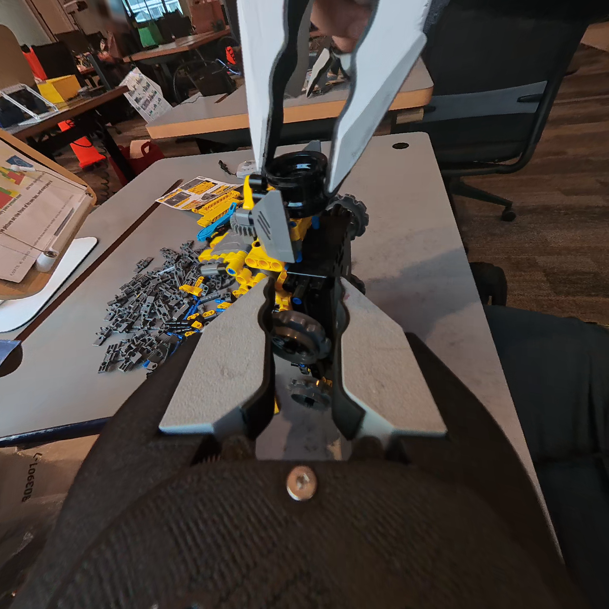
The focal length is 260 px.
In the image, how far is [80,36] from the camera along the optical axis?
369.0cm

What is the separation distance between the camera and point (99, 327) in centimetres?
34.6

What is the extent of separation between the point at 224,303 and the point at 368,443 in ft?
0.976

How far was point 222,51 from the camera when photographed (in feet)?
9.847

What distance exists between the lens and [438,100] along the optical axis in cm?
95.6

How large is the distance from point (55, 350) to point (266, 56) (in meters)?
0.414

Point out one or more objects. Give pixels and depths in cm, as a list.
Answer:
- dark grey wheel (298,336): 12.2 cm
- grey table (412,263): 33.4 cm
- toothed grey wheel (354,211): 17.5 cm
- office chair (494,99): 91.8 cm
- paper stand (33,214): 37.0 cm
- instruction leaflet (197,194): 57.2 cm

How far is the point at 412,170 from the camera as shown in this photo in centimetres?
49.0

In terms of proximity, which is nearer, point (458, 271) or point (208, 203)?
point (458, 271)

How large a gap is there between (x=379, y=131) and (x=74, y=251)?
2.485 ft

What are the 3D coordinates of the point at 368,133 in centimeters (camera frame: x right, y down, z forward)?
(2.8, -7.4, 11.1)

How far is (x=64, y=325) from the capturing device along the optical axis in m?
0.359

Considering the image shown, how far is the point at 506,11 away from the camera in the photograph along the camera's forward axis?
8.83 inches

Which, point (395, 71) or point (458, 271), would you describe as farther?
point (458, 271)

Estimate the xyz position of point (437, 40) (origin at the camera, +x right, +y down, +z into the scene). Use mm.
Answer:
(422, -838, 811)

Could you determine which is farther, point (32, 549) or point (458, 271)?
point (458, 271)

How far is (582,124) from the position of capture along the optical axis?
75.01 inches

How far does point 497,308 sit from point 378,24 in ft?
1.324
